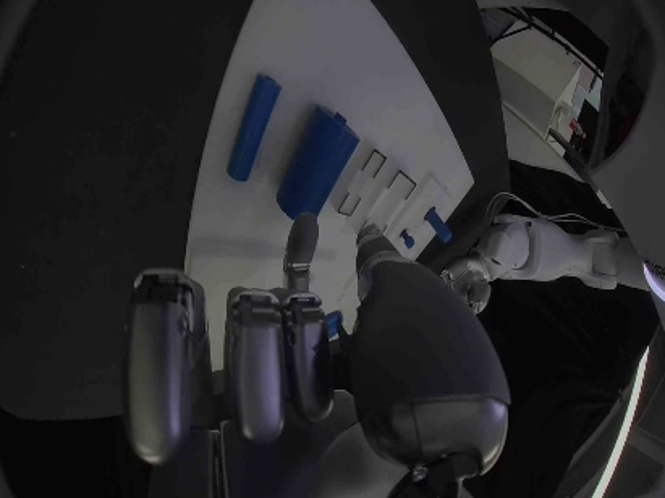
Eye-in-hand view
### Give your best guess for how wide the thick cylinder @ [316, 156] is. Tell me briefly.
Roughly 1.2in.

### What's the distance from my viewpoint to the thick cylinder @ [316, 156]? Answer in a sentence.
It's 4.9in away.

